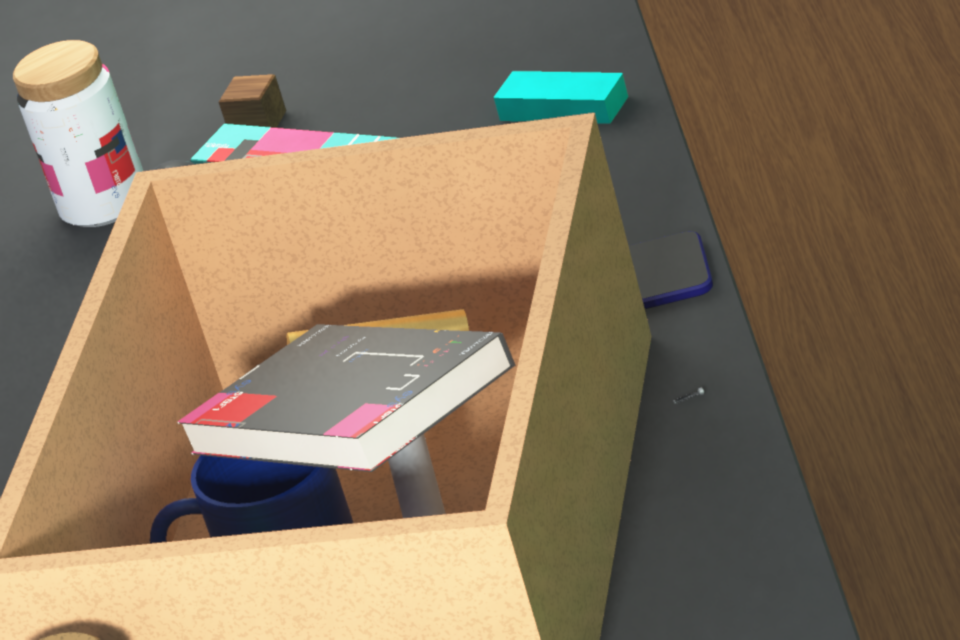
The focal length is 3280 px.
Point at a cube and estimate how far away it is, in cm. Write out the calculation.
Position in the image: (253, 101)
Endpoints: (219, 104), (282, 100)
Size in the image = sqrt((282 - 219)^2 + (104 - 100)^2) = 63 px
Physical size: about 4.8 cm
Depth = focal length * physical size / size in the image = 3280 * 4.8 / 63 = 249.9 cm
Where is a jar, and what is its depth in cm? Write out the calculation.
Position in the image: (77, 131)
Endpoints: (35, 150), (124, 117)
Size in the image = sqrt((124 - 35)^2 + (150 - 117)^2) = 95 px
Physical size: about 6.8 cm
Depth = focal length * physical size / size in the image = 3280 * 6.8 / 95 = 234.8 cm
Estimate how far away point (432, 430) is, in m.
2.068
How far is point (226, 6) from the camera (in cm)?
262.7
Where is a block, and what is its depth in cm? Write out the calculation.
Position in the image: (560, 95)
Endpoints: (495, 95), (626, 98)
Size in the image = sqrt((626 - 495)^2 + (98 - 95)^2) = 131 px
Physical size: about 9.5 cm
Depth = focal length * physical size / size in the image = 3280 * 9.5 / 131 = 237.9 cm
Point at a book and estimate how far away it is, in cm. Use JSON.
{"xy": [347, 395], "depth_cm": 185.0}
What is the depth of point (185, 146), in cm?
245.4
